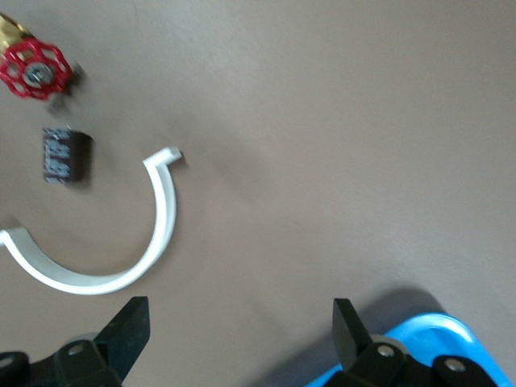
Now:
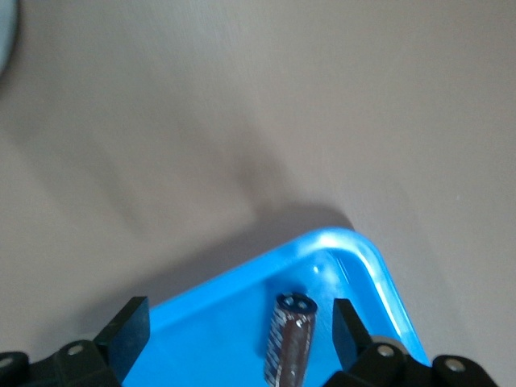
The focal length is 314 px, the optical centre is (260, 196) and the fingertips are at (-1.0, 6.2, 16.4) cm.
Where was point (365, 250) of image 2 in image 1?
[457, 328]
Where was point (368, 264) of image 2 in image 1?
[461, 337]
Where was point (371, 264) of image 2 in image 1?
[464, 337]
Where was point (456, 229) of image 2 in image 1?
out of view
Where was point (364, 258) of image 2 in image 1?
[457, 334]
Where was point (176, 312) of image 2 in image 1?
out of view
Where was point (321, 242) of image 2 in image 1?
[419, 324]
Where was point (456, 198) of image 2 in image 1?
out of view
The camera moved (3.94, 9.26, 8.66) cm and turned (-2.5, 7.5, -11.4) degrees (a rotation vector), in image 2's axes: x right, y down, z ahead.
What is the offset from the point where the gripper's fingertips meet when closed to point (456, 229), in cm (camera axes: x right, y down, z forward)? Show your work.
Same point in image 1: out of view, so can't triangulate
Depth by eye ≈ 22.8 cm
Right of the camera ≈ 14.4 cm
Down from the camera ≈ 2.4 cm
Offset = (right, down, depth) - fingertips = (14.4, 2.4, 22.8) - (-1.0, 6.2, 16.4) = (15.4, -3.8, 6.4) cm
Between the fingers? no
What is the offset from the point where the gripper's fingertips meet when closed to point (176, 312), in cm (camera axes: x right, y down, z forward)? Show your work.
Same point in image 1: out of view, so can't triangulate
Depth by eye ≈ 19.4 cm
Right of the camera = (x - centre x) * depth / focal length = (176 - 260) * 19.4 / 314 = -5.2 cm
Down from the camera = (y - centre y) * depth / focal length = (312 - 196) * 19.4 / 314 = 7.2 cm
Offset = (right, down, depth) - fingertips = (-5.2, 7.2, 19.4) - (-1.0, 6.2, 16.4) = (-4.2, 1.0, 3.0) cm
Between the fingers? no
